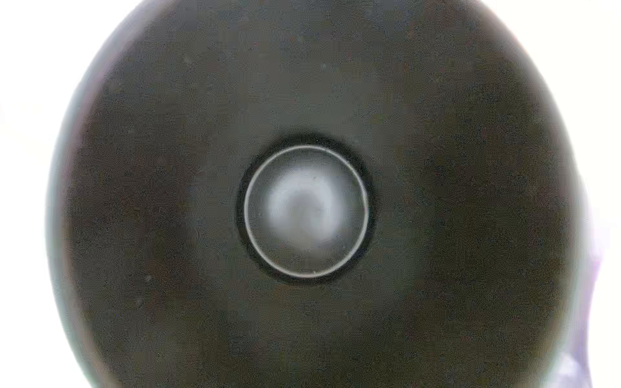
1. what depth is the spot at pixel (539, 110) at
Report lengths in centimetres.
5
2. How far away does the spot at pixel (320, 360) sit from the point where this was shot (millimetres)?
69
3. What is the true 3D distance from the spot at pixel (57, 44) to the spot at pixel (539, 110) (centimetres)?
25
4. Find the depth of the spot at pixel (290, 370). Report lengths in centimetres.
7
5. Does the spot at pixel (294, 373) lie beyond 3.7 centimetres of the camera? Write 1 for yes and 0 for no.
1
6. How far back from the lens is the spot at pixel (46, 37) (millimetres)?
142
